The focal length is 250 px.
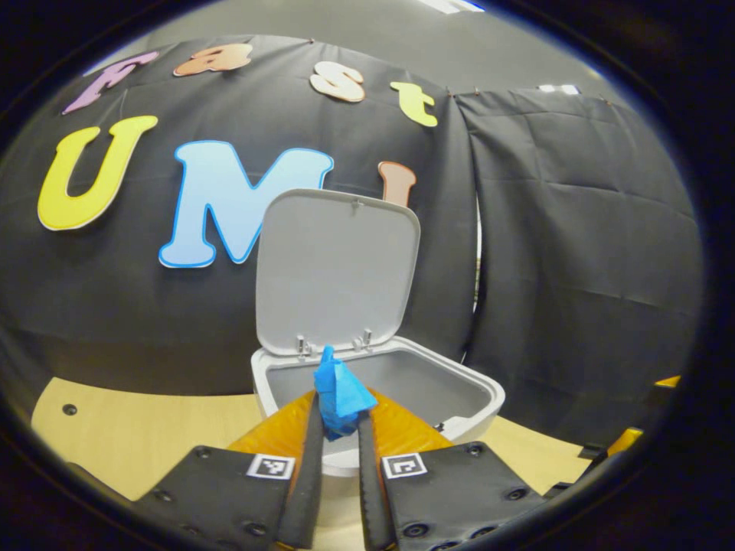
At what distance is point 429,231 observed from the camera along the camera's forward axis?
904 mm

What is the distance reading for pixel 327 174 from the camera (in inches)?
24.52

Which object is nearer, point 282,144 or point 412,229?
point 412,229

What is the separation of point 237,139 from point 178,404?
2.504ft

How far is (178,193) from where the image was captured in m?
0.399

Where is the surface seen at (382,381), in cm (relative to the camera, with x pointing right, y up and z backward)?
(2.6, -17.9, -33.6)

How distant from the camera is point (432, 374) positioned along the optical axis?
0.906 ft

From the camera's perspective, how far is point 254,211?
50.6 centimetres

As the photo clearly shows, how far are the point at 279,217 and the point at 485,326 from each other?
0.908 m

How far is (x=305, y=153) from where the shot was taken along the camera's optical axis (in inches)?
22.13

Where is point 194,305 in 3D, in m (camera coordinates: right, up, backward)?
(-0.389, -0.076, -0.449)

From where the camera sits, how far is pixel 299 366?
270 millimetres

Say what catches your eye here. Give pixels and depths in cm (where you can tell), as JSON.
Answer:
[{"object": "crumpled paper", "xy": [338, 390], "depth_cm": 10.8}, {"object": "black cloth wall", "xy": [576, 252]}, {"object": "pale wooden bench", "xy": [140, 436]}, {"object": "bin", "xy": [380, 384], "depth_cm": 33.6}]

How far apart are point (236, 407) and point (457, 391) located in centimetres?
50.5

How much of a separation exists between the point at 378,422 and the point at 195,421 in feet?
1.764

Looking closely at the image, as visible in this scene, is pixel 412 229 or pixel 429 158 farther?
pixel 429 158

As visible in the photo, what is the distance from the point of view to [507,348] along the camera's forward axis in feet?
2.576

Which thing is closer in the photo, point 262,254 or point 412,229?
point 262,254
